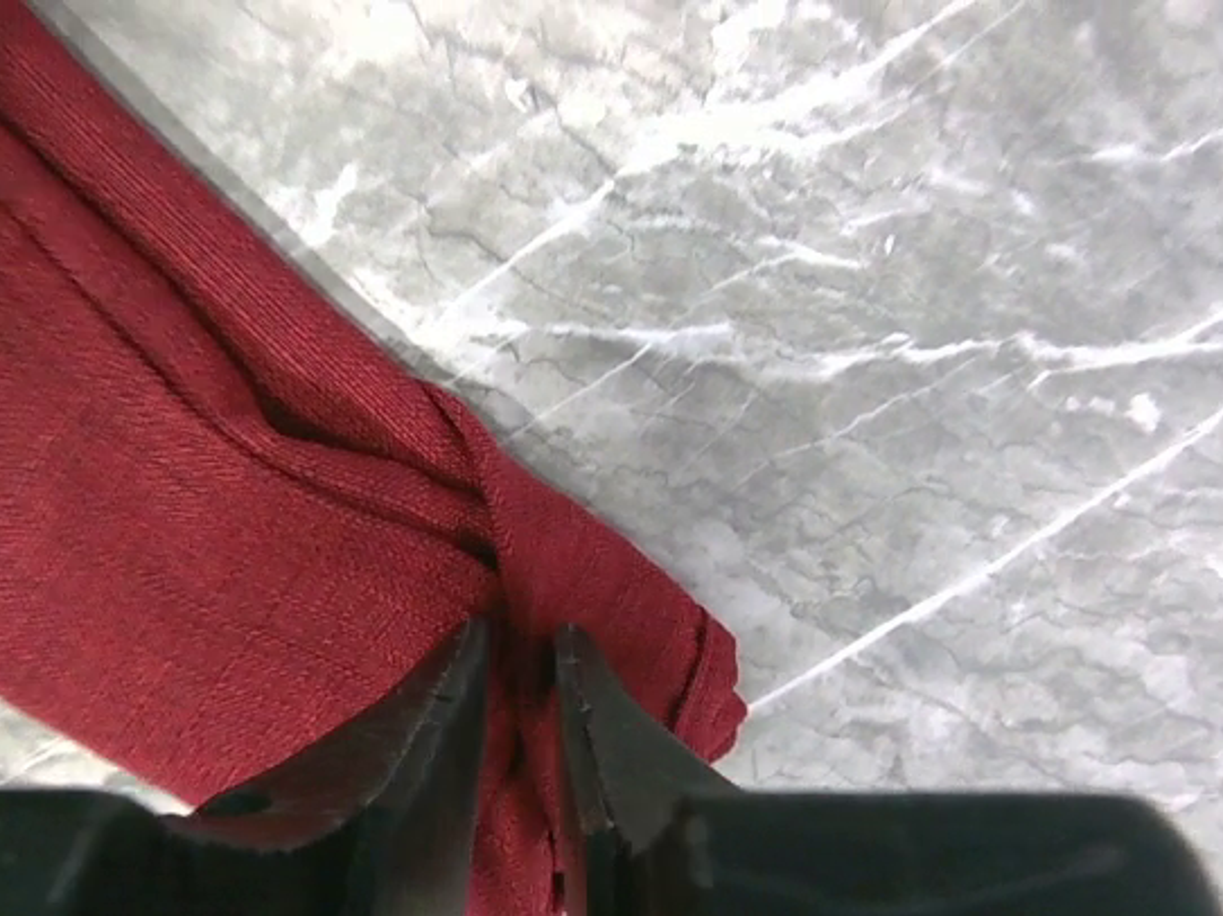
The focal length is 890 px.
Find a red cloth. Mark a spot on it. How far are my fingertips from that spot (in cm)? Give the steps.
Where the fingertips would meet: at (517, 647), depth ≈ 14.9 cm
Red cloth: at (129, 479), depth ≈ 13.3 cm
Forward = object depth − fingertip depth = 13.3 − 14.9 = -1.6 cm
Right of the fingertips ≈ -5.8 cm
Down from the fingertips ≈ -2.7 cm
Total distance = √(forward² + right² + down²) = √((-1.6)² + (-5.8)² + (-2.7)²) = 6.6 cm
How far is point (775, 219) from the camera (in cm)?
14.7
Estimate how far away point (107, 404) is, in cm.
13.0
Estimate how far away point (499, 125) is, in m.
0.136
